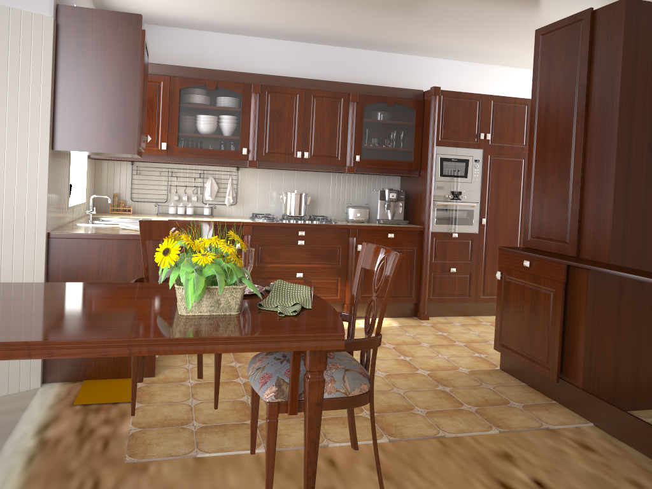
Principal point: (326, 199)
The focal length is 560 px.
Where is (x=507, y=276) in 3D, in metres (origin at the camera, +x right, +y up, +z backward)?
(1.14, -0.48, -3.53)

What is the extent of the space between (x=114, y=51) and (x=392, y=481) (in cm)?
255

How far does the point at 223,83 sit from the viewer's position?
4577mm

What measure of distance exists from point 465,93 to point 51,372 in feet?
12.7

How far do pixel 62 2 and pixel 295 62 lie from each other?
2355mm

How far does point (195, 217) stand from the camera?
15.5 feet

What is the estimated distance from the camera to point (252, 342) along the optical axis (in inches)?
55.4

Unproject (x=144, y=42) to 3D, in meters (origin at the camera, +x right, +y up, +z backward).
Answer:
(-1.01, 0.87, -3.13)

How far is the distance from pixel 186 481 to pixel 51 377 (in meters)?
1.34

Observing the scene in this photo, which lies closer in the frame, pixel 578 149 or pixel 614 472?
pixel 614 472

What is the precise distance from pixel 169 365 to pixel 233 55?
111 inches

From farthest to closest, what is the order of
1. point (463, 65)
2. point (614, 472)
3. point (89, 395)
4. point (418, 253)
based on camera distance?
1. point (463, 65)
2. point (418, 253)
3. point (89, 395)
4. point (614, 472)

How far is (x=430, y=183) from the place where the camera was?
4.89 meters

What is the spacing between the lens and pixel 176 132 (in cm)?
450

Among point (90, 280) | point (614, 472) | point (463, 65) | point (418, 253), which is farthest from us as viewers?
point (463, 65)

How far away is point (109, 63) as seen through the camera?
309cm

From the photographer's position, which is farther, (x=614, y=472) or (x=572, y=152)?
(x=572, y=152)

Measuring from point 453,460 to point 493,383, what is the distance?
42.2 inches

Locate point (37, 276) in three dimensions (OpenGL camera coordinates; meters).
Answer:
(-1.51, -0.40, -2.95)

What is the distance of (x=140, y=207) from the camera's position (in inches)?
192

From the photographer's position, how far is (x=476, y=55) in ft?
17.7

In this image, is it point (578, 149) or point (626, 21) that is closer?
point (626, 21)

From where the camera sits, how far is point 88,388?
299cm
